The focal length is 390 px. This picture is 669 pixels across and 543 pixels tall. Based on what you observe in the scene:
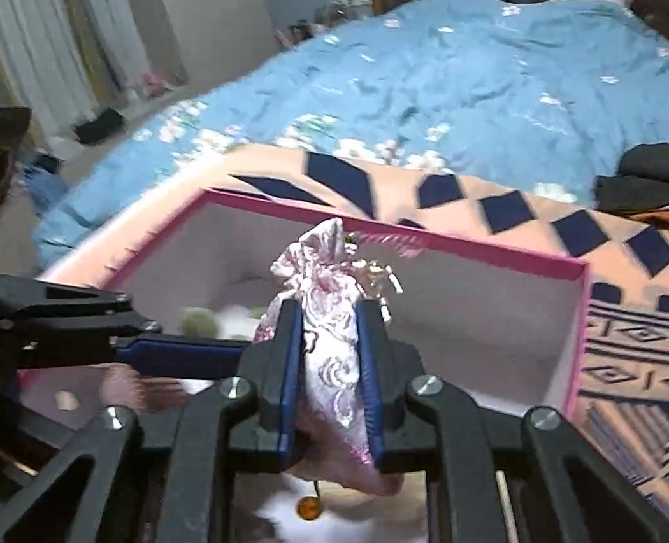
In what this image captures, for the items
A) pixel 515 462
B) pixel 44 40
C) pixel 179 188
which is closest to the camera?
pixel 515 462

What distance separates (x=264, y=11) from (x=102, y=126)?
1461mm

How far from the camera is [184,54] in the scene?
81.11 inches

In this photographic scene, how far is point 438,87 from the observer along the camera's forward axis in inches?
33.24

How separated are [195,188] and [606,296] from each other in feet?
1.80

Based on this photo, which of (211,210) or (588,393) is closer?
(588,393)

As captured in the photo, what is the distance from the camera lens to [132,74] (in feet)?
7.11

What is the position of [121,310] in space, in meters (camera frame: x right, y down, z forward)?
(-0.096, 0.021, 0.160)

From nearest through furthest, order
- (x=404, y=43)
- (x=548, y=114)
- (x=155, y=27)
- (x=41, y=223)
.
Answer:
(x=548, y=114), (x=41, y=223), (x=404, y=43), (x=155, y=27)

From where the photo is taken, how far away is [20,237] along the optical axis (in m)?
1.61

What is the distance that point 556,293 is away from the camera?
19.2cm

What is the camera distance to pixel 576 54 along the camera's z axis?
95.3 cm

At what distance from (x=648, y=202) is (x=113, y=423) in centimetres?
64.9

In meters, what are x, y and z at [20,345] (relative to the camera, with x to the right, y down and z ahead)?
(-0.116, 0.033, 0.111)

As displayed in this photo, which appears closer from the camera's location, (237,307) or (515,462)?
(515,462)

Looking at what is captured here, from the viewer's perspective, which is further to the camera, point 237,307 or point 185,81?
point 185,81

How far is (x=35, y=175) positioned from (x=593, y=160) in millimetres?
2321

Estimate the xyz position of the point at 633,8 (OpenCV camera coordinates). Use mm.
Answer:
(1277, -1027, 990)

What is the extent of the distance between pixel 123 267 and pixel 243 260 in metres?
0.12

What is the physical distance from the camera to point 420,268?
0.24 metres

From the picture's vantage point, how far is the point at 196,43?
2.09m

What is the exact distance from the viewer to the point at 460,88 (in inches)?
32.54

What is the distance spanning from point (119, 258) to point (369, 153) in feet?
1.52
